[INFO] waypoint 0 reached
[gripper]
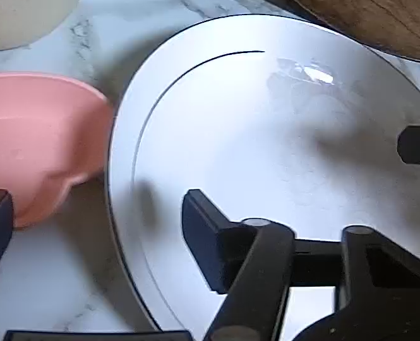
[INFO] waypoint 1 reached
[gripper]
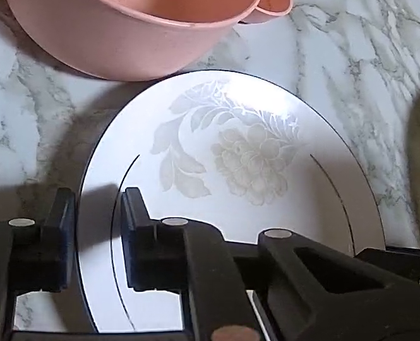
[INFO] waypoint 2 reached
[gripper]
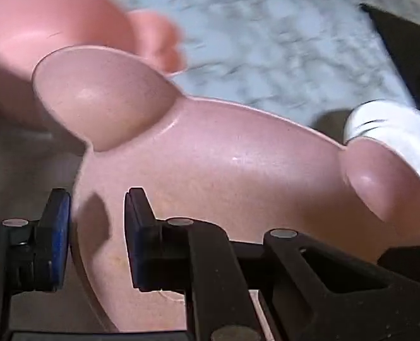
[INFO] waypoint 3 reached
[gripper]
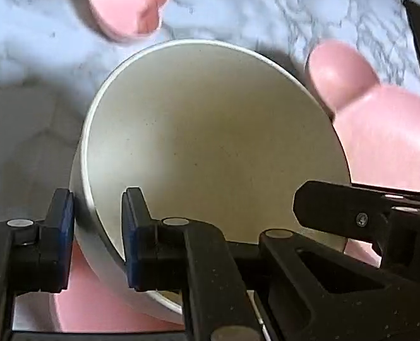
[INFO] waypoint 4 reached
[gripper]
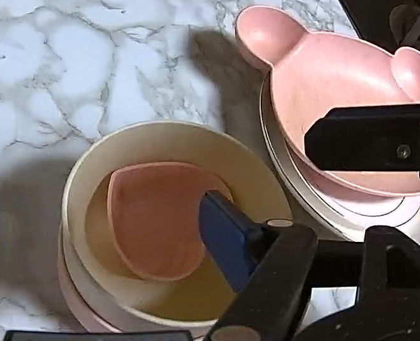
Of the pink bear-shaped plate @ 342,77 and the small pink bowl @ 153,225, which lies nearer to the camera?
small pink bowl
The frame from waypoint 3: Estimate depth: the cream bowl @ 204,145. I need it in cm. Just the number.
21.0
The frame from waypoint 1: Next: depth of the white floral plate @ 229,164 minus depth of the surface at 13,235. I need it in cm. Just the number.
11.2
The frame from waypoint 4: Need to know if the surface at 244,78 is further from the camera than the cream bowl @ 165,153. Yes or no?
Yes
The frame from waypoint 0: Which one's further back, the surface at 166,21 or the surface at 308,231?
surface at 166,21
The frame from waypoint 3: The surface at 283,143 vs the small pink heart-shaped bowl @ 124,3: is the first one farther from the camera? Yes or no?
No
